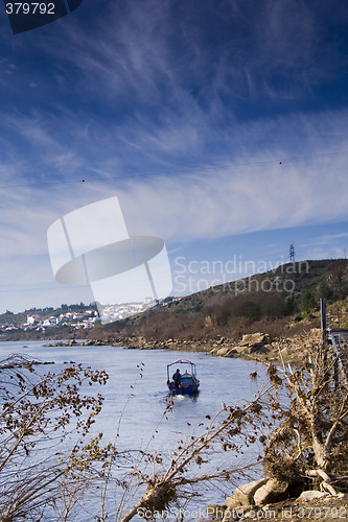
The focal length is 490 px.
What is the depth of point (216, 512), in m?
7.436
